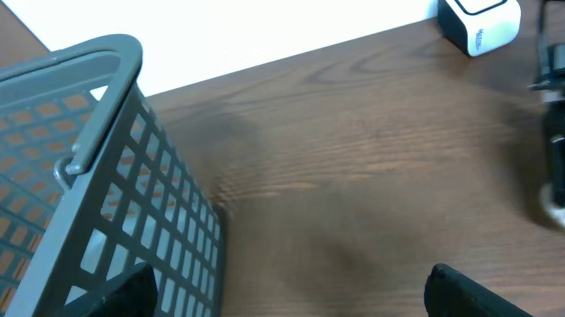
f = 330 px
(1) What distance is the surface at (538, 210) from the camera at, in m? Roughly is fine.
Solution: I'd say 0.36 metres.
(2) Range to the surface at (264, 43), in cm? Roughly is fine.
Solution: That's 69 centimetres.
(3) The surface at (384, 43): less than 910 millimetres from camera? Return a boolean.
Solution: true
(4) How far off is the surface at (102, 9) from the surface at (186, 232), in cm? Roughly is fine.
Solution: approx 54 centimetres
